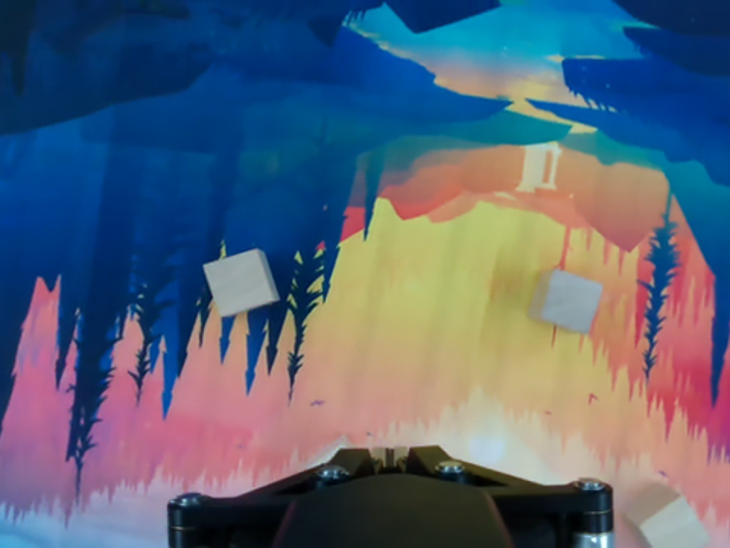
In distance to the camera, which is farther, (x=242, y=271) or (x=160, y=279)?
(x=160, y=279)

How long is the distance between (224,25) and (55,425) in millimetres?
249

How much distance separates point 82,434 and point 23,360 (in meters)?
0.054

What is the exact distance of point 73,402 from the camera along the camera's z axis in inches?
15.66

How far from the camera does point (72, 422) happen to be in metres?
0.397

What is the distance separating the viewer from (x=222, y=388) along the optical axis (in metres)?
0.400

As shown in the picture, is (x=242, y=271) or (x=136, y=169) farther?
(x=136, y=169)

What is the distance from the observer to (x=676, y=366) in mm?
404

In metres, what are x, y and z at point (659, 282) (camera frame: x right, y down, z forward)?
(0.177, 0.005, 0.406)

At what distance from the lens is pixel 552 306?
376 millimetres

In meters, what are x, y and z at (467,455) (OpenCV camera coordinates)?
(0.060, 0.107, 0.401)

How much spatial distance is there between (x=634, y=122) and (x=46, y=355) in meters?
0.370

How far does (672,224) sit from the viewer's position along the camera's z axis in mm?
408

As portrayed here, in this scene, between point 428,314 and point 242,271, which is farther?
point 428,314

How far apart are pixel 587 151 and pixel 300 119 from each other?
0.173m

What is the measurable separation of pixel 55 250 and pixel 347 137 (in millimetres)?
179

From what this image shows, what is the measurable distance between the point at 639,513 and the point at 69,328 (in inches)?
13.42

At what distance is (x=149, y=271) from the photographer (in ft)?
1.319

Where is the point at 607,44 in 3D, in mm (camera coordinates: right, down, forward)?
(146, -138, 411)

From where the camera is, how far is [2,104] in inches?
15.92

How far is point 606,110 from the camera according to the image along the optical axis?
41.0cm
